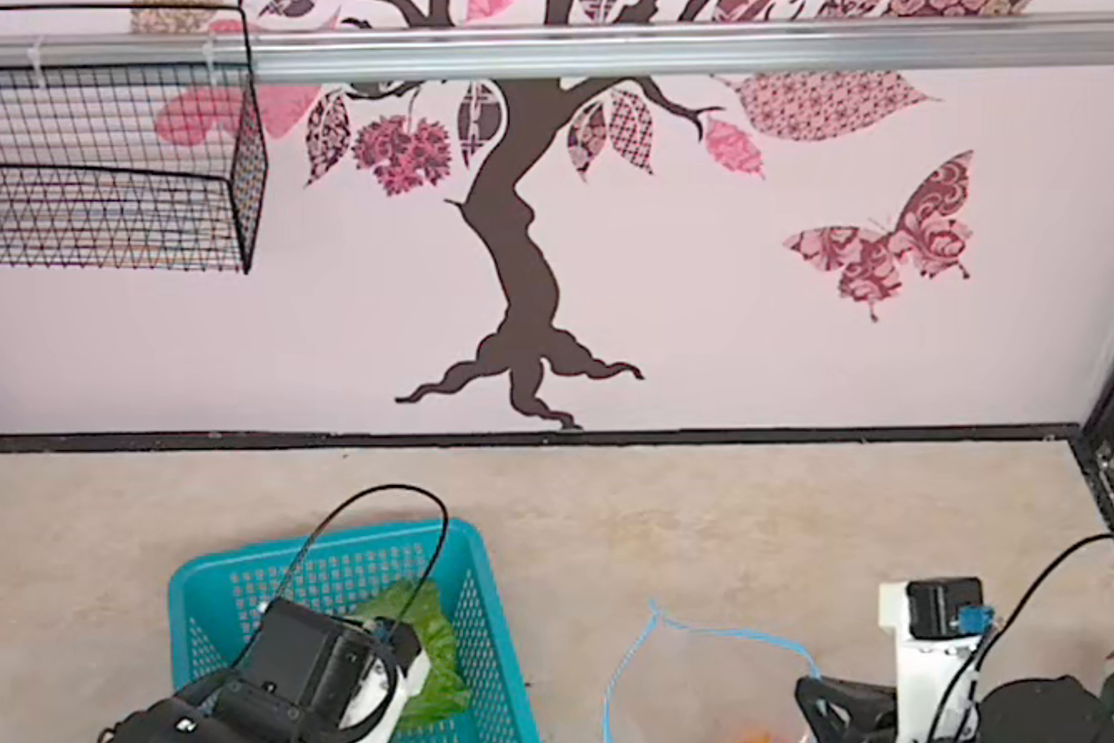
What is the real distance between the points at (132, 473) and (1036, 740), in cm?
93.1
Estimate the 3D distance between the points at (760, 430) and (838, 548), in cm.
17.5
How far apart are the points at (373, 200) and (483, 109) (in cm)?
13.0
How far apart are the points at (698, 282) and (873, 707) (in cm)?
60.2
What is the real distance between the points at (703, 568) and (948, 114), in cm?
44.4
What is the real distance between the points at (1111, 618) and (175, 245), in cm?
87.4
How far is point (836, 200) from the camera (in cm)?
108.2
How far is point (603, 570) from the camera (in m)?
1.140
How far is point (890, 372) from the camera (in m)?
1.236
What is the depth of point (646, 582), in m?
1.131
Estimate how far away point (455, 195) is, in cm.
107.5
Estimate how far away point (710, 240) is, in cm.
111.9
